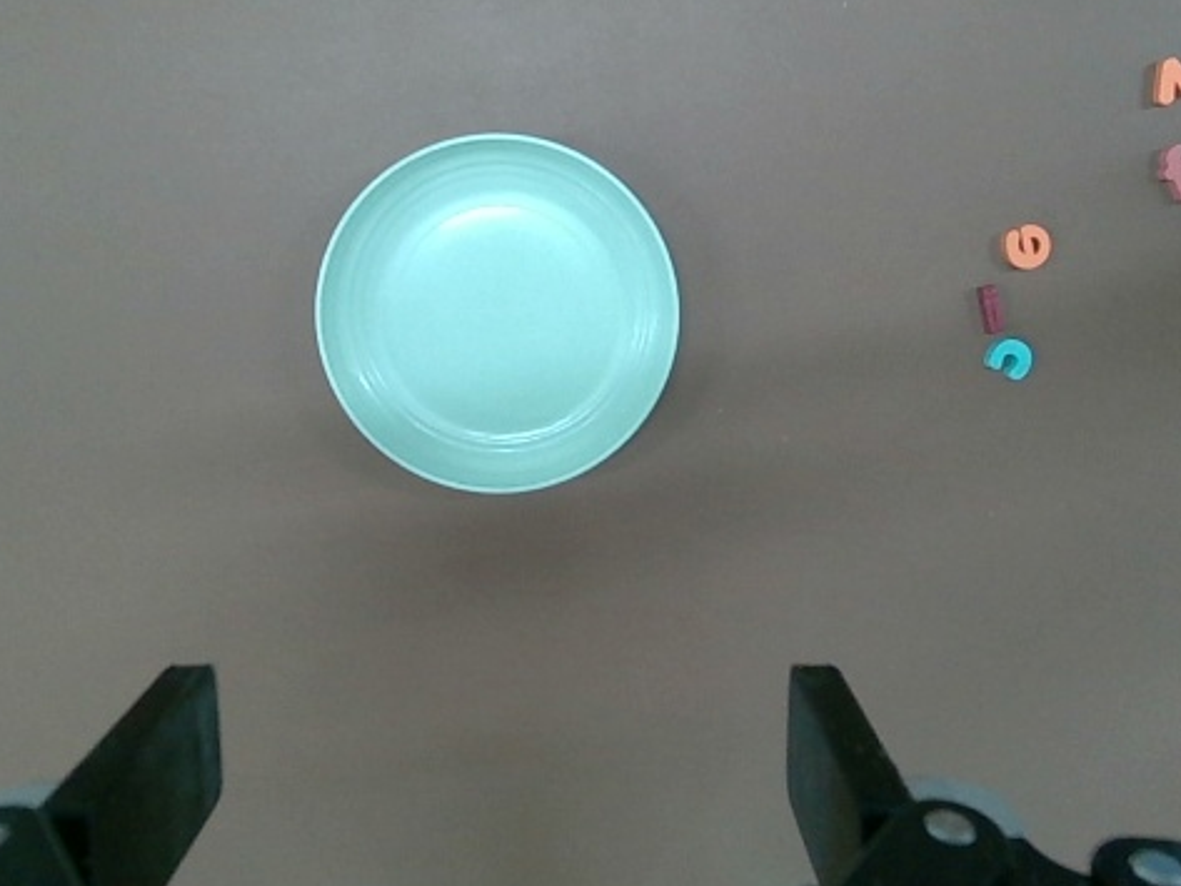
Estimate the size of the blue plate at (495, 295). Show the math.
Actual span ≈ 19.8 cm
Edge pixels: (315, 313), (677, 313)
Apparent span = 677 - 315 = 362 px
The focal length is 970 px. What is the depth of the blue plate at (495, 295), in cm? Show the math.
Distance from the camera = focal length × actual span / apparent span = 970 × 19.8 / 362 = 53.1 cm
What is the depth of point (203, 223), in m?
0.54
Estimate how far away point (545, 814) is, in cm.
59.6
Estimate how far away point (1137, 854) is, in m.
0.10
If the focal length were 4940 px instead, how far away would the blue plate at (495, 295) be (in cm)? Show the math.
Distance from the camera = focal length × actual span / apparent span = 4940 × 19.8 / 362 = 270.2 cm
